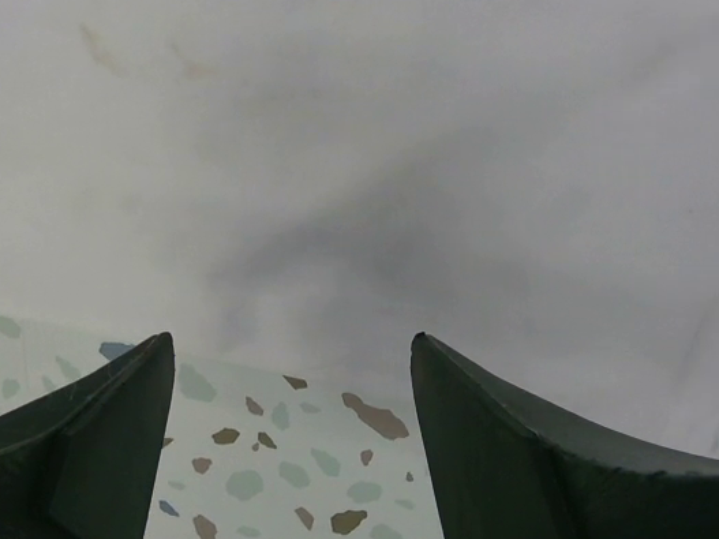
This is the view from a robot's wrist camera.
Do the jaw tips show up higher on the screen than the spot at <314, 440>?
yes
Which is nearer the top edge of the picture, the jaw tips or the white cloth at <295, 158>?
the white cloth at <295, 158>
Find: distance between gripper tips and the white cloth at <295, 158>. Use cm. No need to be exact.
7 cm
